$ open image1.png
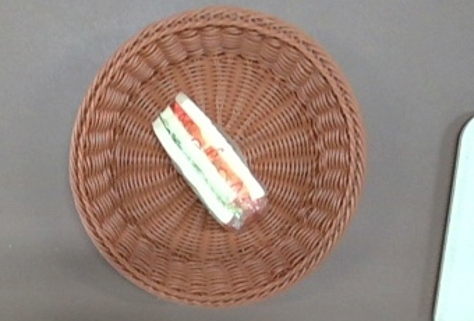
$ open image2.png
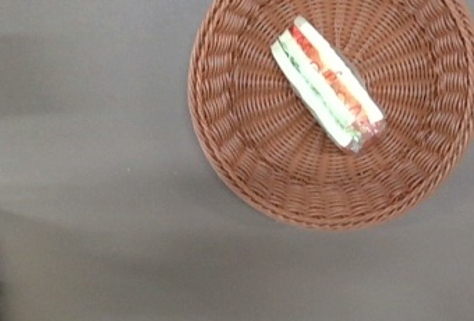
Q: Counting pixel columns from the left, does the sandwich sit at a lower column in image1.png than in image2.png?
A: yes
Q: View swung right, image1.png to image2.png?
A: no
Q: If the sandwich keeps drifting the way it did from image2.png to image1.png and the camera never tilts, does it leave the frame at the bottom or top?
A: bottom
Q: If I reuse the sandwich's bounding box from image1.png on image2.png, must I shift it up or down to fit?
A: up
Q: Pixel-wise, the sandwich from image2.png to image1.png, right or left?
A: left
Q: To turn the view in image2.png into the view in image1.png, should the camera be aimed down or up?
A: up
